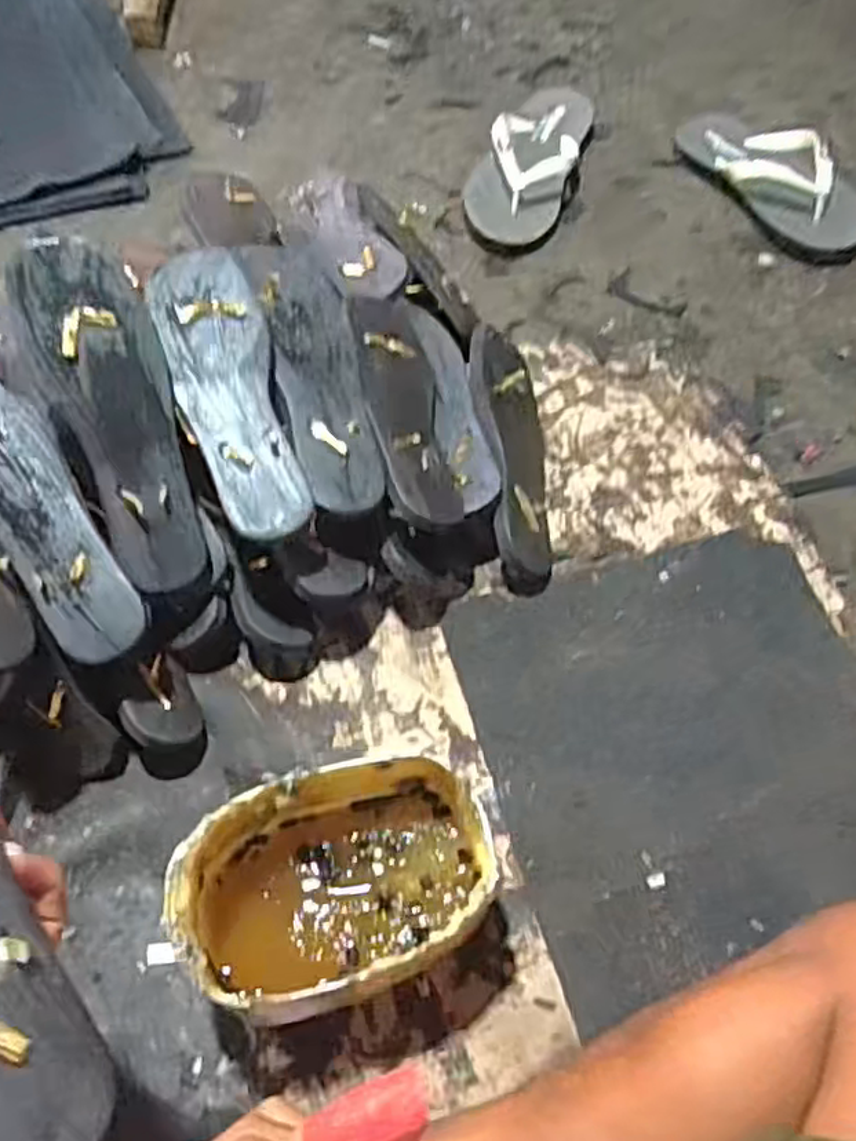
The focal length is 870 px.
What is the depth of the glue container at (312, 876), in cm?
57.2
